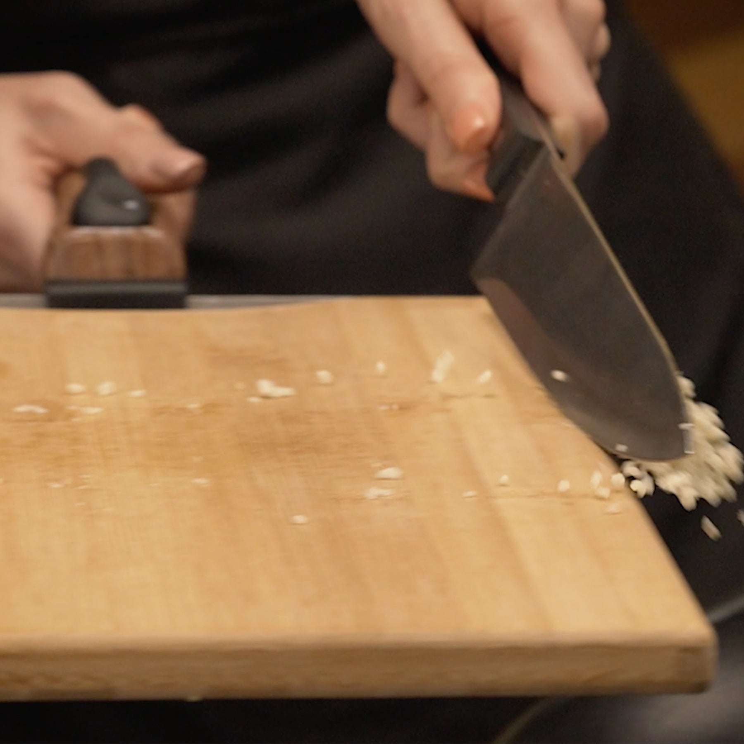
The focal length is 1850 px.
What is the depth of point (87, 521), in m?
0.68
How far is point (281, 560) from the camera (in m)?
0.66
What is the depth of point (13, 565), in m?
0.65
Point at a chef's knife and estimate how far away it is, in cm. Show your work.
Position in the image: (573, 298)
Endpoints: (499, 69), (648, 459)
Size in pixels = √((648 - 499)² + (459 - 69)²) = 417 px
Physical size ≈ 17.0 cm
Distance = focal length · physical size / size in pixels = 1850 · 17.0 / 417 = 75.4 cm
